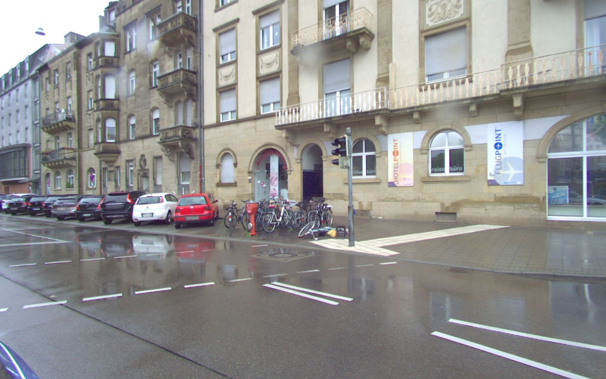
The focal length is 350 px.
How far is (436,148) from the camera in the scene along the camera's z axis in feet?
47.2

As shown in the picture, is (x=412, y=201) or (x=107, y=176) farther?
(x=107, y=176)

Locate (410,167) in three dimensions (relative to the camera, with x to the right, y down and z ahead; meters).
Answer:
(4.45, -0.91, 14.77)

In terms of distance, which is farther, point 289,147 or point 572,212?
point 289,147

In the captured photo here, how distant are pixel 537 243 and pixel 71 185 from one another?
3921 cm

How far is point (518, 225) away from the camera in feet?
41.1

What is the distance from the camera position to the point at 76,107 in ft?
111

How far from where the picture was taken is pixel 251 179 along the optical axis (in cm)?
2021

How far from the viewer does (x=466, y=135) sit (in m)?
13.5

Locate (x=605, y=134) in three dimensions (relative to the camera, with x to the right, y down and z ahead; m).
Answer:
(9.51, -1.69, 11.35)

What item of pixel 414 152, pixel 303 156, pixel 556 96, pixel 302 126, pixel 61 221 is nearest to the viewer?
pixel 556 96

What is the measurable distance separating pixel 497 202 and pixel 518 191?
0.76 meters

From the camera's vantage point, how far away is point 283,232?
42.6 feet

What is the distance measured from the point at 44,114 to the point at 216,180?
105 feet

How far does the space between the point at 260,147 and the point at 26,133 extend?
1657 inches

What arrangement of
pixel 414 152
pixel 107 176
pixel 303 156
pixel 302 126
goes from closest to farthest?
1. pixel 414 152
2. pixel 302 126
3. pixel 303 156
4. pixel 107 176

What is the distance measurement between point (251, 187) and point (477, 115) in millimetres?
12078

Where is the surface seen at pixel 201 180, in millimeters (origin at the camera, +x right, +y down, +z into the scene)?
(-6678, -573, 22899)

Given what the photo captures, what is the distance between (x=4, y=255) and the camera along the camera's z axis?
9.05 meters

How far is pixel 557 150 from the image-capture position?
12.1m

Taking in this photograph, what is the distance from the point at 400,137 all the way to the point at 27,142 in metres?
49.1

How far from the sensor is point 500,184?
12869 millimetres

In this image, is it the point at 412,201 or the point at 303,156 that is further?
the point at 303,156
